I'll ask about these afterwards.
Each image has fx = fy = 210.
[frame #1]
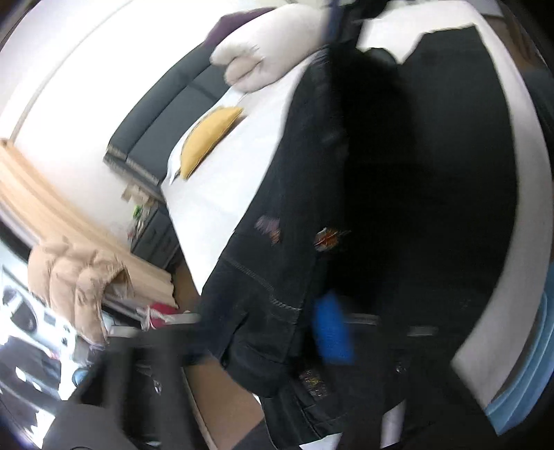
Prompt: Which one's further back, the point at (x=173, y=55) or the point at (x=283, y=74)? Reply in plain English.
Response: The point at (x=173, y=55), I'd say.

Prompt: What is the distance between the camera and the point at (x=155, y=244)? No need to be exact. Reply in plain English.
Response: I'd say 5 ft.

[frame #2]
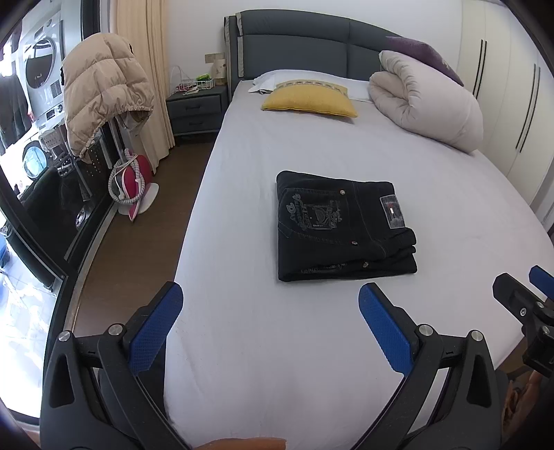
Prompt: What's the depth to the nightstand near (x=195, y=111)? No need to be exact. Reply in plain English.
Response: Close to 5 ft.

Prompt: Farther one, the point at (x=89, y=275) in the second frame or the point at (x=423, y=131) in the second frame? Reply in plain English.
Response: The point at (x=89, y=275) in the second frame.

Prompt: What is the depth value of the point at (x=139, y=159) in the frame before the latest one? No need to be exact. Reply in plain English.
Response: It's roughly 5 ft from the lens.

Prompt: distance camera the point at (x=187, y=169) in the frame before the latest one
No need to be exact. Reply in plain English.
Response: It's 3 ft away.

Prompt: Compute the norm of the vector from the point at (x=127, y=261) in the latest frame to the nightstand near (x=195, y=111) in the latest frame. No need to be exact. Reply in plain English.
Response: Somewhere around 4 ft.

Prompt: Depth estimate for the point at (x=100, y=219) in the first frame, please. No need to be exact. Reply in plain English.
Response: 5 ft.

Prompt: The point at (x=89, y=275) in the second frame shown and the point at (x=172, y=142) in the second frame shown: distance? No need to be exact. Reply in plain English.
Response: 4 ft

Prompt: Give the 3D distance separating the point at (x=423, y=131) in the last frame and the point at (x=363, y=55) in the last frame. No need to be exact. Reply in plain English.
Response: approx 4 ft

